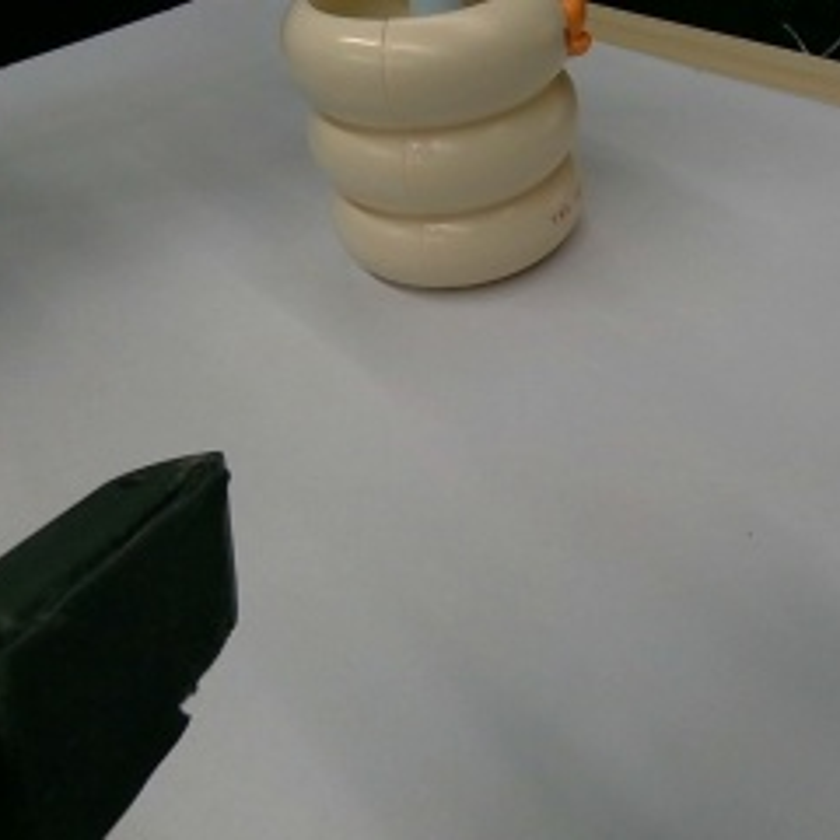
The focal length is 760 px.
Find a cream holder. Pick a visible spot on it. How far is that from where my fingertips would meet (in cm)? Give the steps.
Where the fingertips would meet: pixel (587, 464), depth ≈ 11.2 cm
Cream holder: pixel (439, 92), depth ≈ 23.9 cm
Forward = object depth - fingertip depth = 23.9 - 11.2 = 12.7 cm
Right of the fingertips ≈ -3.7 cm
Down from the fingertips ≈ -10.9 cm
Distance = √(forward² + right² + down²) = √(12.7² + (-3.7)² + (-10.9)²) = 17.1 cm
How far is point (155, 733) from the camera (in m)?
0.074
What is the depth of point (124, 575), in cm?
6.8
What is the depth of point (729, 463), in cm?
22.7
